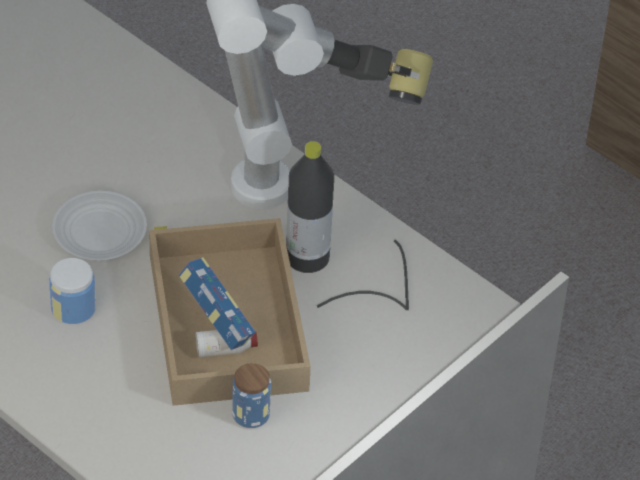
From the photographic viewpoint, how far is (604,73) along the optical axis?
603.9 cm

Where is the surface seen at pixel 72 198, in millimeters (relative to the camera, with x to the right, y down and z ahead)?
(-497, -83, 4846)

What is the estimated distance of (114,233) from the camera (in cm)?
480.9

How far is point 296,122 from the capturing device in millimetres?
6268

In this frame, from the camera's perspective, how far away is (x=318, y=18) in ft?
21.447

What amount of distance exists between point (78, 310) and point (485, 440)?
32.81 inches

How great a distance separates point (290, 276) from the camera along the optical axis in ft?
15.275

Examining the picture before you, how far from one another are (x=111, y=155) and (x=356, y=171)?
130.7 centimetres

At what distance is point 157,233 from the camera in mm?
4718

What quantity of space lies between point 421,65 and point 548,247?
1.361 meters

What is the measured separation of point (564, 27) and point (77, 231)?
2.157m

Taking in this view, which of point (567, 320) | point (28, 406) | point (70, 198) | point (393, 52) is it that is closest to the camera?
point (28, 406)

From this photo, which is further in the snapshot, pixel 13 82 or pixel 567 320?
pixel 567 320

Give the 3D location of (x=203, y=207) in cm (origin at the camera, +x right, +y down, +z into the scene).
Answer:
(-23.5, -6.6, 487.1)

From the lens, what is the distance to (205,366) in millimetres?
4591

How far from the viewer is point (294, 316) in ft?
15.069

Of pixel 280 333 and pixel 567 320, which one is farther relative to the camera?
pixel 567 320
